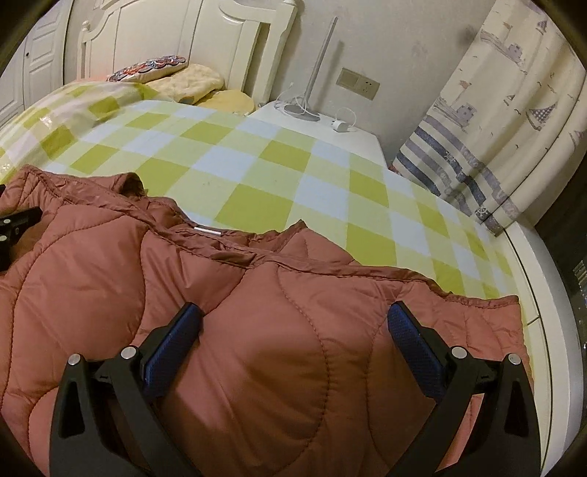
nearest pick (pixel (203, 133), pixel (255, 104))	pixel (203, 133)
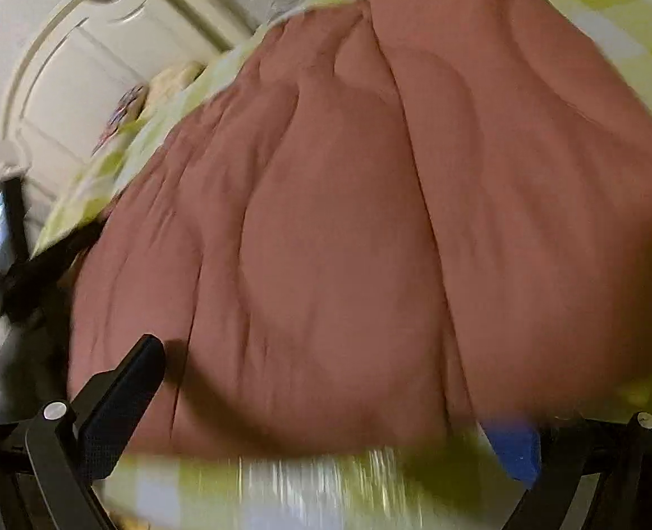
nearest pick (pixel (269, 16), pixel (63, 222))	pixel (63, 222)
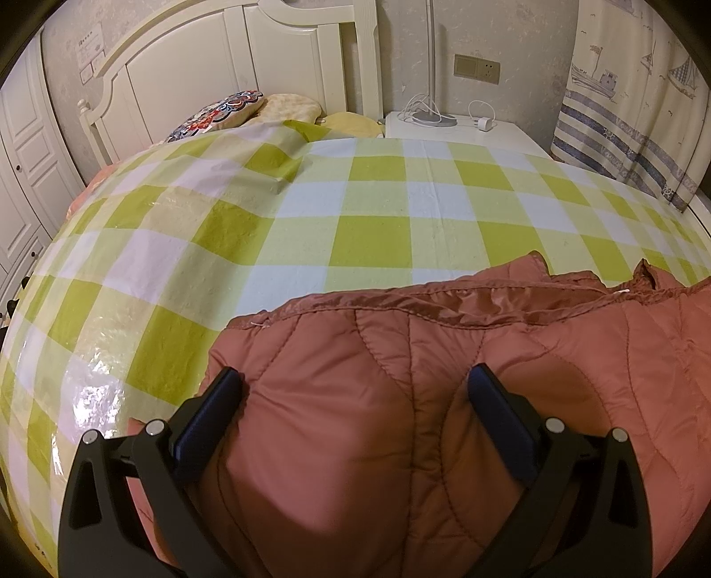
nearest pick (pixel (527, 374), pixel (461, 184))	pixel (527, 374)
